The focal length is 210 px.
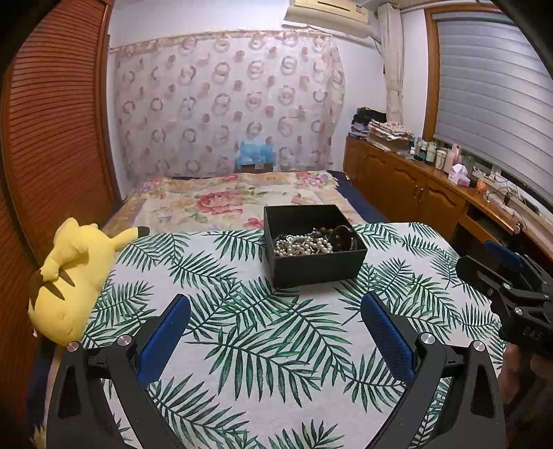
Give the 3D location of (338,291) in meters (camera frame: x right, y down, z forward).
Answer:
(0.086, 0.078, 0.279)

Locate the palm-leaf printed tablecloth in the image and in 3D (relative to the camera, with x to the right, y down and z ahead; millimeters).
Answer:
(242, 332), at (-39, 112, 225)

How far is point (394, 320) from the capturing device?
78 mm

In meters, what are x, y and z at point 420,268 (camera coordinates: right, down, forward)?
(0.257, 0.059, 0.314)

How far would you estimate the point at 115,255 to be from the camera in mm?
539

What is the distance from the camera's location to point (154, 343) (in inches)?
2.61

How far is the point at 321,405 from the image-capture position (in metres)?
0.156

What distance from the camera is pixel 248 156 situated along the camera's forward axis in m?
1.944

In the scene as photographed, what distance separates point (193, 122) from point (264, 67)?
857 mm

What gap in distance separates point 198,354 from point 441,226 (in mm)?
1438

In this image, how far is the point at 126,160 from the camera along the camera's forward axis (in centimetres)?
170.3

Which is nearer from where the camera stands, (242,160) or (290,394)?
(290,394)

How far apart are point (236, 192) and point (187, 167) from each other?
1052 millimetres

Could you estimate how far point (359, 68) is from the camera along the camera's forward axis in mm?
1599

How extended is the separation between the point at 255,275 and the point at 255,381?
0.505 ft

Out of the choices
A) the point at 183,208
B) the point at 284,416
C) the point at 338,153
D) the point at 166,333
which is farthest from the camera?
the point at 338,153

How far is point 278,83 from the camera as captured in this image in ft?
5.407

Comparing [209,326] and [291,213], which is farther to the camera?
[291,213]
